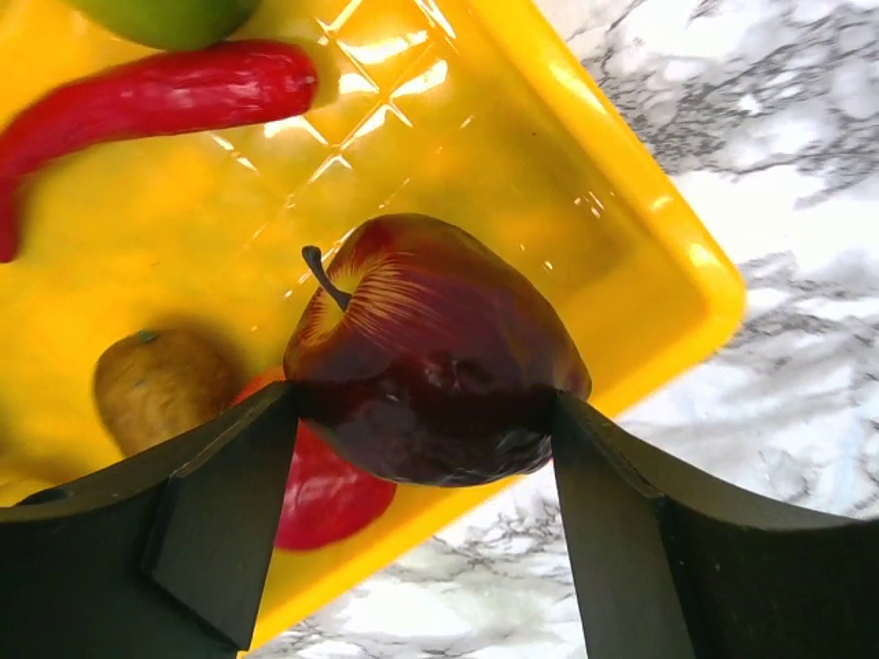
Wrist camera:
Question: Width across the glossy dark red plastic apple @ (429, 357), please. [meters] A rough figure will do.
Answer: 0.07 m

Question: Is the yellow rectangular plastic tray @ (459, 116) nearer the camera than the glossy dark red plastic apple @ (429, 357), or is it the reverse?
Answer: The glossy dark red plastic apple

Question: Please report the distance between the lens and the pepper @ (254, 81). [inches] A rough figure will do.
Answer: 7 in

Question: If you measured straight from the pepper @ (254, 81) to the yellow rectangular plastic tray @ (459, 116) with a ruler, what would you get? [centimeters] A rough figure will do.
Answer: 7 cm

